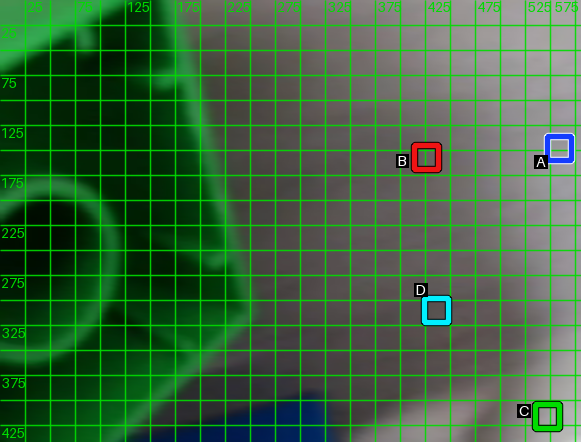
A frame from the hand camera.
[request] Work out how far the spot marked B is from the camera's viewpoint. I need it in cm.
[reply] 6.4
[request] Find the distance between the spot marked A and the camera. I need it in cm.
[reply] 6.5
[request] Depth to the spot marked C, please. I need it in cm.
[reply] 9.2
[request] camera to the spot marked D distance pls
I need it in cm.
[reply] 7.6
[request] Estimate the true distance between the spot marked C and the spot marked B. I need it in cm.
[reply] 5.2
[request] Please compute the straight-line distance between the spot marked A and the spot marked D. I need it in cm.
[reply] 2.4
